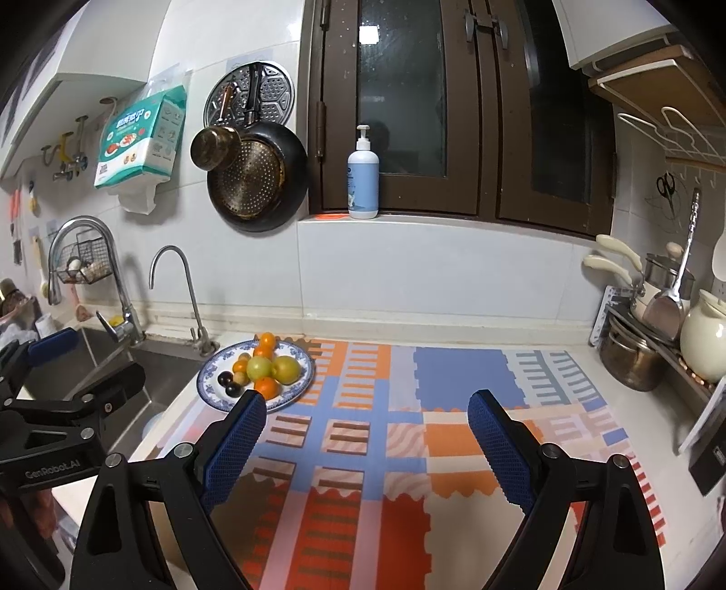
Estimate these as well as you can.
camera-frame move from the plate near [210, 390] to the small fruit near [286, 369]: 137 mm to the right, 40 mm up and 19 mm forward
As the camera sees it, getting the plate near [210, 390] to the orange near [266, 385] takes a move of 110 mm to the right, 18 mm up and 7 mm back.
